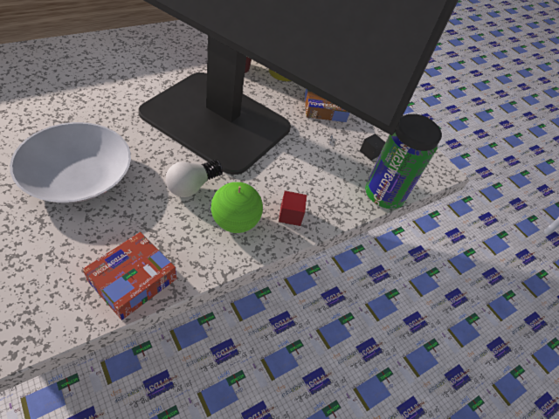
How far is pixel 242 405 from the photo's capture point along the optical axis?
1.269m

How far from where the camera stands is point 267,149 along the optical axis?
2.276 feet

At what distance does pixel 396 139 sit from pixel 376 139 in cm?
14.7

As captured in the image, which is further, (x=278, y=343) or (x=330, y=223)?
(x=278, y=343)

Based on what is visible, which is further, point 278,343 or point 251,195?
point 278,343

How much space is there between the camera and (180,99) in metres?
0.735

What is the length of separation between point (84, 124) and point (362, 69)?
16.17 inches

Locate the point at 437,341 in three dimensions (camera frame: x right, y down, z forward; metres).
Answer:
(0.554, 0.465, 1.495)

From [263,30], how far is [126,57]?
36.8 centimetres

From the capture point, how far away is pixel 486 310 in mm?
1608

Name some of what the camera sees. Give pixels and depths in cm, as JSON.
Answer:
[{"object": "bowl", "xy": [70, 162], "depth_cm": 61.9}, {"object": "box", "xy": [130, 275], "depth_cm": 49.5}, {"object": "bulb", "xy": [190, 176], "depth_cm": 58.4}, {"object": "jar", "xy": [403, 161], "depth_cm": 58.1}]

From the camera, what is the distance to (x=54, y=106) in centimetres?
69.2

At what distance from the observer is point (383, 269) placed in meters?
1.651

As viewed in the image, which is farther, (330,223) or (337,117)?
(337,117)

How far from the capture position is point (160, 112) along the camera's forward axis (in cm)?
70.7

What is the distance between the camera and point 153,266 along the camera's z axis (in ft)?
1.663

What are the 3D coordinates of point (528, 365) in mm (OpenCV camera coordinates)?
(876, 548, 1494)

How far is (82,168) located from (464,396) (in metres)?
1.355
